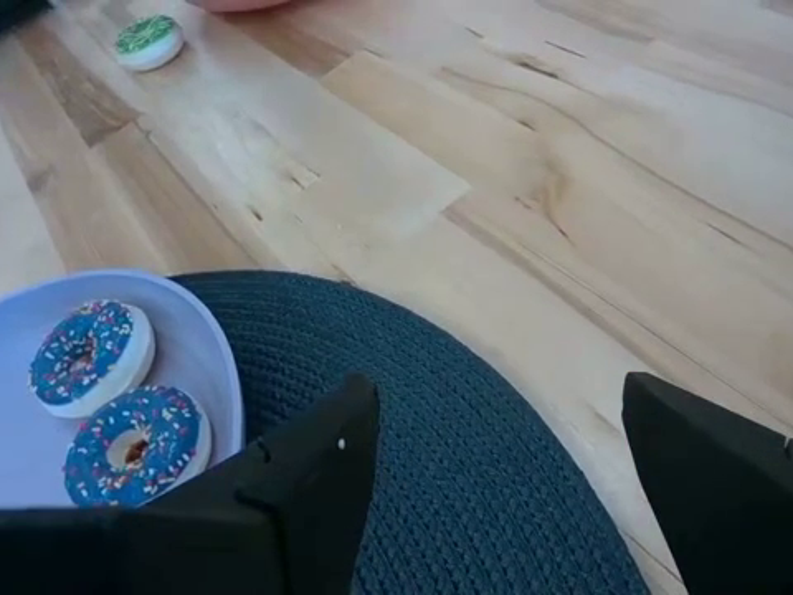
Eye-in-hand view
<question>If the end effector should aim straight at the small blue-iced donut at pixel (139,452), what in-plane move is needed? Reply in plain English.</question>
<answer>11.6 centimetres left and 5.6 centimetres down, then it's aligned.</answer>
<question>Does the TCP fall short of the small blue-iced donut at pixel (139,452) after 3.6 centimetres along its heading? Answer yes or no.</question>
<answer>yes</answer>
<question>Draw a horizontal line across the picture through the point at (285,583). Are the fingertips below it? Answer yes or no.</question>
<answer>No.</answer>
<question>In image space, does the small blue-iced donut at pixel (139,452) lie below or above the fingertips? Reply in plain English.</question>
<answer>In the frame, the small blue-iced donut at pixel (139,452) is below the fingertips.</answer>
